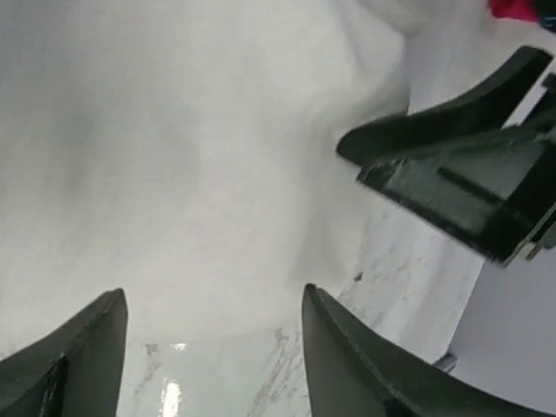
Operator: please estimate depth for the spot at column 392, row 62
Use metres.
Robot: 0.350 m
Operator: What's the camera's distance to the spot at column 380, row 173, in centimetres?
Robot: 26.4 cm
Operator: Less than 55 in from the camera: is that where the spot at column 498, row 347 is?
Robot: Yes
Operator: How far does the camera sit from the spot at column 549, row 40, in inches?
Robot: 23.4 in
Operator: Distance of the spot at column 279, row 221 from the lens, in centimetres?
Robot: 33.8 cm
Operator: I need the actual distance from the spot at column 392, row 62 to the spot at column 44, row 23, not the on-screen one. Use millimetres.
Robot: 225 mm
